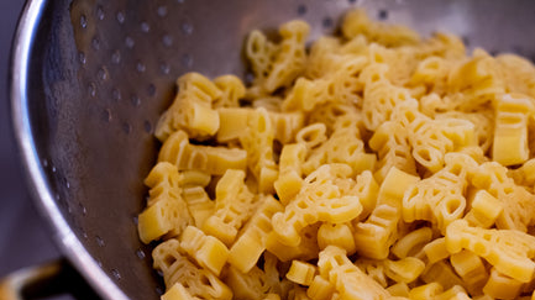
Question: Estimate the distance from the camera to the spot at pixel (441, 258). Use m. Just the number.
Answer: 0.297

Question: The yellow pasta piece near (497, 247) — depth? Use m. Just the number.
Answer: 0.282

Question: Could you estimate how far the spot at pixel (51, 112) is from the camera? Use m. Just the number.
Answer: 0.277

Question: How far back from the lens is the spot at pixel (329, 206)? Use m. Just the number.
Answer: 0.294

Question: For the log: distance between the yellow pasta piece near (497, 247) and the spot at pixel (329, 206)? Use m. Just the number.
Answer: 0.048

